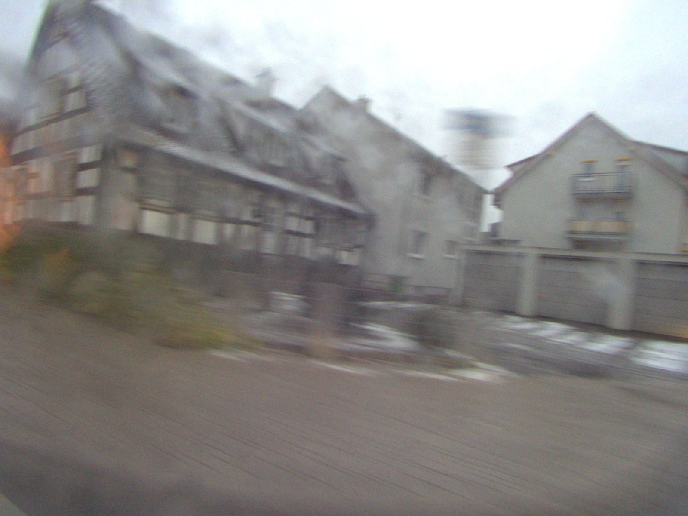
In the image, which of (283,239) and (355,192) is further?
(355,192)

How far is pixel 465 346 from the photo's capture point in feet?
21.8

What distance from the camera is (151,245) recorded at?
12.3 metres

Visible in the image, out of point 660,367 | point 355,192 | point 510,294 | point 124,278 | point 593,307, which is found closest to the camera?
point 124,278

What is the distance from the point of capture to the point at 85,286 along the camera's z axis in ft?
22.9

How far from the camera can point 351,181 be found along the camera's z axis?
2159 cm

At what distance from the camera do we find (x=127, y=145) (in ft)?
25.5

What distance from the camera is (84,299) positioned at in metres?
7.23

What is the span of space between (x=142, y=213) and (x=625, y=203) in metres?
29.3

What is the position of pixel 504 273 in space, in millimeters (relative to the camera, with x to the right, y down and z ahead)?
(6355, 599, 16763)

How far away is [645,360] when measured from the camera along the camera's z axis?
9573 mm

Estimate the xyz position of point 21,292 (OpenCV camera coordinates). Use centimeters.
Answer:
(-679, 70, 899)

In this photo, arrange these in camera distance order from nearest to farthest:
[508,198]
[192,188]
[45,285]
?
1. [45,285]
2. [192,188]
3. [508,198]

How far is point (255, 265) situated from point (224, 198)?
2535 millimetres

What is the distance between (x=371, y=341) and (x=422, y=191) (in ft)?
54.4

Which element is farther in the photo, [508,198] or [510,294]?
[508,198]

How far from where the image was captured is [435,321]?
22.5 feet

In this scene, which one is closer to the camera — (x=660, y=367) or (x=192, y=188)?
(x=660, y=367)

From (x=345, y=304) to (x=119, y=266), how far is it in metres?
3.80

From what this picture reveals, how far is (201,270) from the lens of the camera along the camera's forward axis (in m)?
13.6

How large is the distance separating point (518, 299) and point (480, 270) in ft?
6.16

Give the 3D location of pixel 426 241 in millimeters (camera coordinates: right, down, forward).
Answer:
(4255, -802, 21752)

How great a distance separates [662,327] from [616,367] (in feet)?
21.0
